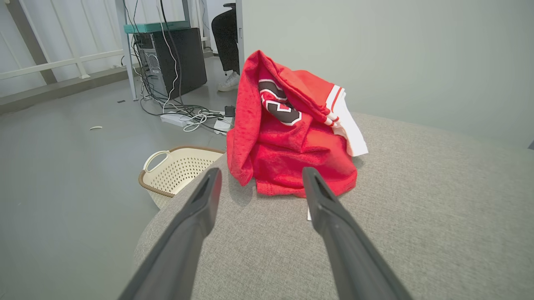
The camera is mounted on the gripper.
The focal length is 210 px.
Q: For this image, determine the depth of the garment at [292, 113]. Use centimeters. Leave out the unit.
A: 23.5
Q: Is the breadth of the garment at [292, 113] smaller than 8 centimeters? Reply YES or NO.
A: NO
